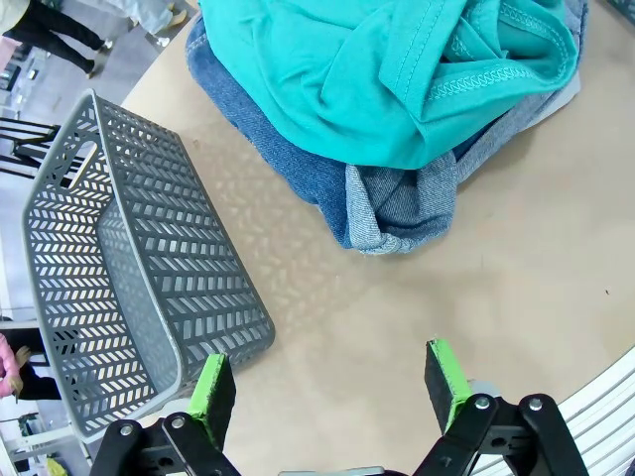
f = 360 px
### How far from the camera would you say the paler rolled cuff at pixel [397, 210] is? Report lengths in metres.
0.21 metres

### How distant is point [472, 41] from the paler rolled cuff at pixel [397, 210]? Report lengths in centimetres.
11 centimetres

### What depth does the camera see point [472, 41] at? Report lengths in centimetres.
13 centimetres

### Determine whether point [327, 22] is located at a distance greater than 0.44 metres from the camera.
No

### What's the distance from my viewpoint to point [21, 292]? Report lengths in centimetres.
261 centimetres

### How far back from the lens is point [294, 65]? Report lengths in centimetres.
20 centimetres

